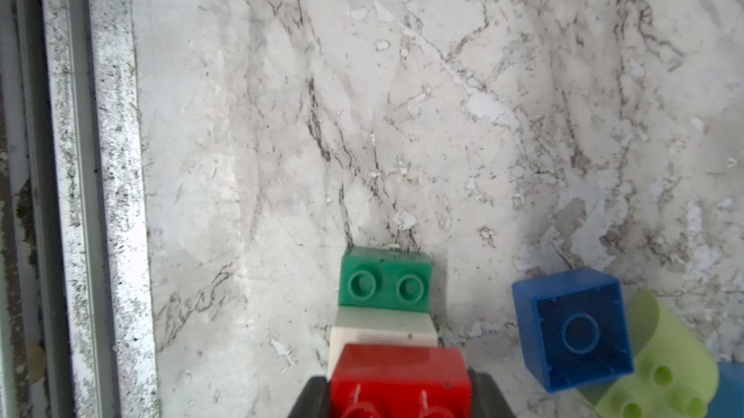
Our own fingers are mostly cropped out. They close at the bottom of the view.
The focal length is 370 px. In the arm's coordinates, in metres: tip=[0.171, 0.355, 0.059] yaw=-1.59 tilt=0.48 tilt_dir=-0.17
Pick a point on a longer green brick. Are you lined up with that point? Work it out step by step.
Longer green brick: at (384, 277)
Where the gripper would land: (391, 401)
Offset right in the picture ~ 0.000 m
Offset up in the picture ~ 0.023 m
Picture right, in the arm's axes = (cos(yaw), sin(yaw)) = (cos(-1.59), sin(-1.59)) = (-0.019, -1.000)
Picture up, in the arm's axes = (-sin(yaw), cos(yaw)) = (1.000, -0.019)
Move = offset right * picture right + offset up * picture up = 0.000 * (-0.019, -1.000) + 0.023 * (1.000, -0.019) = (0.023, 0.000) m
Target = tip + move = (0.171, 0.355) + (0.023, 0.000) = (0.194, 0.355) m
Length of the move = sqrt(0.023**2 + 0.000**2) = 0.023 m
Lined up (within 0.02 m)? 0.023 >= 0.02, so no
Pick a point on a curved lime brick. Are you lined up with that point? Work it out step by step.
Curved lime brick: at (654, 402)
Where the gripper would land: (391, 401)
Offset right in the picture ~ 0.096 m
Offset up in the picture ~ -0.019 m
Picture right, in the arm's axes = (cos(yaw), sin(yaw)) = (cos(-1.59), sin(-1.59)) = (-0.019, -1.000)
Picture up, in the arm's axes = (-sin(yaw), cos(yaw)) = (1.000, -0.019)
Move = offset right * picture right + offset up * picture up = 0.096 * (-0.019, -1.000) + (-0.019) * (1.000, -0.019) = (-0.021, -0.096) m
Target = tip + move = (0.171, 0.355) + (-0.021, -0.096) = (0.150, 0.259) m
Length of the move = sqrt((-0.021)**2 + (-0.096)**2) = 0.098 m
Lined up (within 0.02 m)? 0.098 >= 0.02, so no
